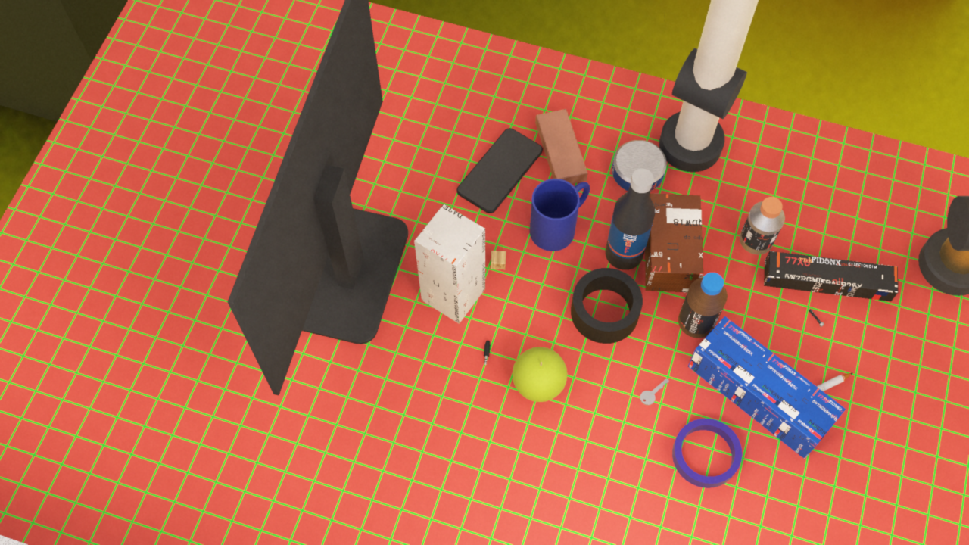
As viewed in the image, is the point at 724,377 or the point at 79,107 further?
the point at 79,107

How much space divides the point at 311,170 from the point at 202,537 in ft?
1.787

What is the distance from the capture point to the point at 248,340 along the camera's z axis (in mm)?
1371

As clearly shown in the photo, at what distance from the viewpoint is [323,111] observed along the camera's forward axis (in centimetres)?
145.0

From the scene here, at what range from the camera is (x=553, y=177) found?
1826 mm

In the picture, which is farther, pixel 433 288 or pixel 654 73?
pixel 654 73

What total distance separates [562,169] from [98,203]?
0.748m

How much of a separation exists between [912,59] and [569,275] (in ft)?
5.031

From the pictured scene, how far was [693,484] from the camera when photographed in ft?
5.269

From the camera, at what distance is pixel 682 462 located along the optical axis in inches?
62.90

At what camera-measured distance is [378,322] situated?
1.708m

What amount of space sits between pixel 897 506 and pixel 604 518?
1.366 feet

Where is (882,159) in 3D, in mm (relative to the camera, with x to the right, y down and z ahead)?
(652, -185, 1845)

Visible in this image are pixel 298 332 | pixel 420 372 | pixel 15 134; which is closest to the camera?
pixel 298 332

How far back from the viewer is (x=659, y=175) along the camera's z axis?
179.3 cm

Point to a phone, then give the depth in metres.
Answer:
[500,170], 1.827 metres

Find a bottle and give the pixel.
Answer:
(762,226)

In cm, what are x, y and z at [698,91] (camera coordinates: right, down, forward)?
(31.7, -26.9, 166.9)

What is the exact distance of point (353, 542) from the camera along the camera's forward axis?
157.3 cm
